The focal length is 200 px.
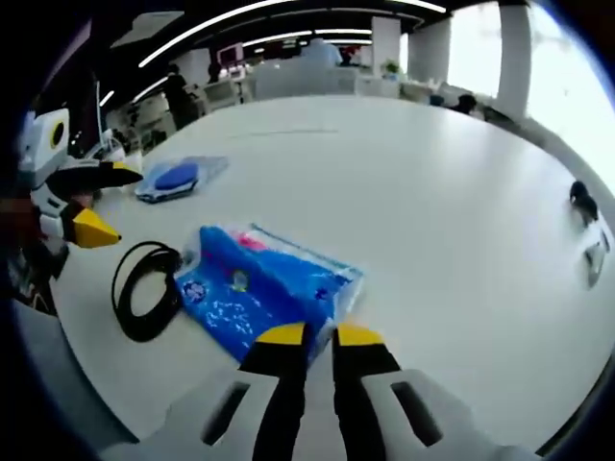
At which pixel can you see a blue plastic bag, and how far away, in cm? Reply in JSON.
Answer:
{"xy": [259, 288], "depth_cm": 13.9}

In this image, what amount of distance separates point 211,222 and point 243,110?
0.72m

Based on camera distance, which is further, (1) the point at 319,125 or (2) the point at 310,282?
(1) the point at 319,125

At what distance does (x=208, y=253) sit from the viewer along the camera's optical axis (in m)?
0.15

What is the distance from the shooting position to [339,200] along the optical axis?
235 millimetres

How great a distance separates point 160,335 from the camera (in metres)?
0.13

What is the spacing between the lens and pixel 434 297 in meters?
0.14

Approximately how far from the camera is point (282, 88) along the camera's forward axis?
3.337 feet

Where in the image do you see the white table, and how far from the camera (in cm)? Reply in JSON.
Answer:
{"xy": [404, 163], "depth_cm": 29.2}

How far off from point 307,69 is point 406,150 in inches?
41.58

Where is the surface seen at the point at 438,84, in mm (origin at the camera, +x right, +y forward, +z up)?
(1879, 2052, 2303)

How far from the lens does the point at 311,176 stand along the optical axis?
0.903 feet

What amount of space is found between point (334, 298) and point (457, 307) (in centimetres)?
11.0

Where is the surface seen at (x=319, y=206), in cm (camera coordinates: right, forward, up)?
(0.4, 22.9, 3.0)

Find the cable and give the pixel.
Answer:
[141, 292]

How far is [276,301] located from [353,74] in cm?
221.2

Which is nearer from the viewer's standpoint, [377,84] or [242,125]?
[242,125]

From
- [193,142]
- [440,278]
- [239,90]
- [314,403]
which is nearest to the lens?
[314,403]

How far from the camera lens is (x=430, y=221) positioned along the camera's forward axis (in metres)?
0.20

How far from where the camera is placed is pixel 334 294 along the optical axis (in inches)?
4.93
